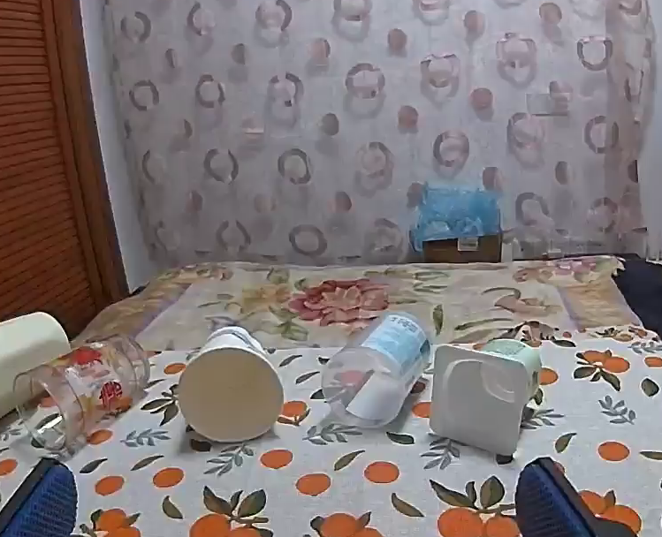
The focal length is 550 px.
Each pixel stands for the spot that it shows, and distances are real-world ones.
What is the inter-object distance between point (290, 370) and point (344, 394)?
0.081 meters

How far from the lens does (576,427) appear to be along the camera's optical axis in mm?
327

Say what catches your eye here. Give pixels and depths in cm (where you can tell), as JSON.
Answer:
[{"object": "clear plastic cup", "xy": [377, 373]}, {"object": "square white cup", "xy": [480, 394], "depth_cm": 32.0}]

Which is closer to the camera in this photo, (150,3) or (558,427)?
(558,427)

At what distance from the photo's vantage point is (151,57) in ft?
7.262

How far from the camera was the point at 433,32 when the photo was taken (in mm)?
2015

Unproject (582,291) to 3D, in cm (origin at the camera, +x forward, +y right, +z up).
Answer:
(127.1, 63.3, -4.7)

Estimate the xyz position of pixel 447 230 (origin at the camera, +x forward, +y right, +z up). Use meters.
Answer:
(2.103, 0.457, 0.150)

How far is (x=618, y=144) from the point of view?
1.945 meters

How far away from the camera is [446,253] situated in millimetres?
2024

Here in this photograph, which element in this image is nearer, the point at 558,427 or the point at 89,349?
the point at 558,427

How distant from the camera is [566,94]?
6.413ft

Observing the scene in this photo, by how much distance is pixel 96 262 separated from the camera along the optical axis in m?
1.485

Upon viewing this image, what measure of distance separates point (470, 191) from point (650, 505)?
6.504ft

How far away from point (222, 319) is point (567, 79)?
63.88 inches

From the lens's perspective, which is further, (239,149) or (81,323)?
(239,149)

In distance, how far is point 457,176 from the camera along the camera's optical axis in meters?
2.169

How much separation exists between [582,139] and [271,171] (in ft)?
4.256
